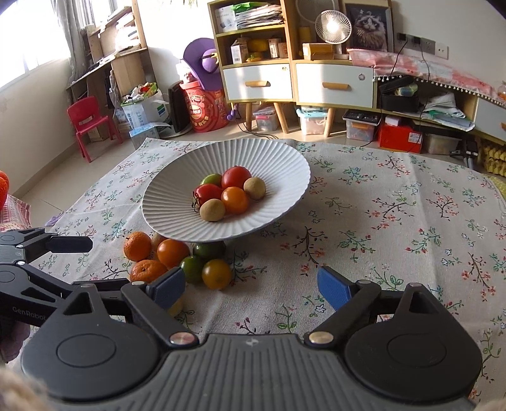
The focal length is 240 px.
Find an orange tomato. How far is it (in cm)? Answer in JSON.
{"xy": [236, 200], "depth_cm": 25.9}
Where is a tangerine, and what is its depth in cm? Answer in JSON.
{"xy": [136, 248], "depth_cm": 24.1}
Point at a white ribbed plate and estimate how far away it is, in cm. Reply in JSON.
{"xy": [167, 211], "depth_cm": 27.0}
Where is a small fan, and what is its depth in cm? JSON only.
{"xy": [332, 26], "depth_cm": 79.6}
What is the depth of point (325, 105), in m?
0.991
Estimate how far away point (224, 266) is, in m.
0.207
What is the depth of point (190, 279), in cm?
21.1
